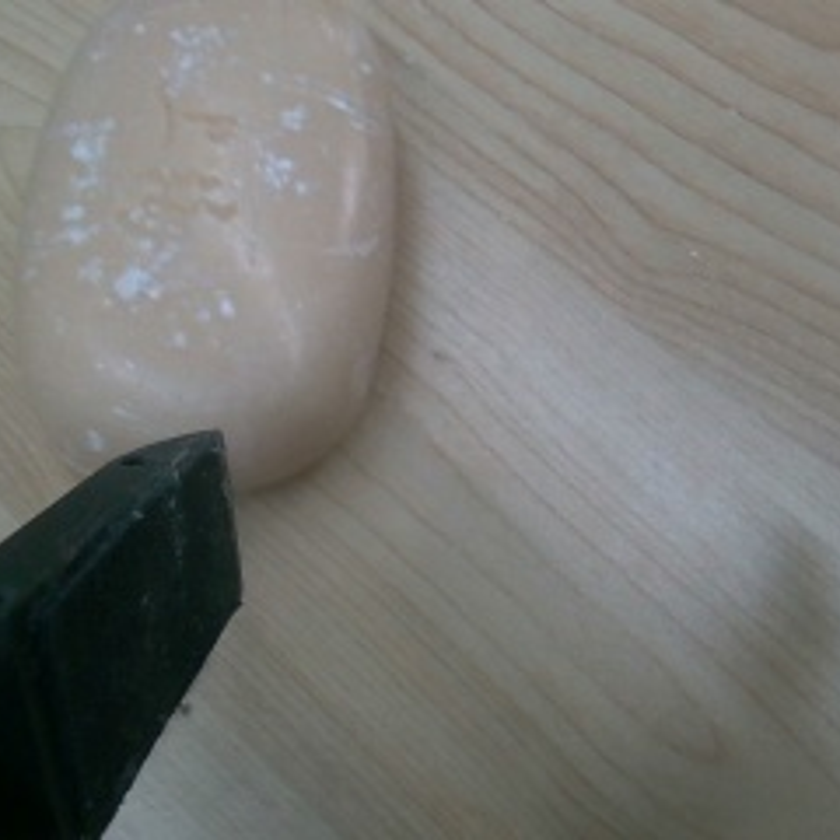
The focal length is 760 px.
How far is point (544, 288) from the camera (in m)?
0.135
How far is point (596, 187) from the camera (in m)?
0.142
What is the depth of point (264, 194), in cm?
11.0
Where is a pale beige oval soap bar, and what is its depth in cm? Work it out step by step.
Location: (208, 222)
Edge pixels: (27, 228), (390, 249)
Apparent size = sqrt((390 - 27)^2 + (249 - 228)^2) = 364 px
Physical size ≈ 5.3 cm
Depth = focal length * physical size / apparent size = 760 * 5.3 / 364 = 11.1 cm
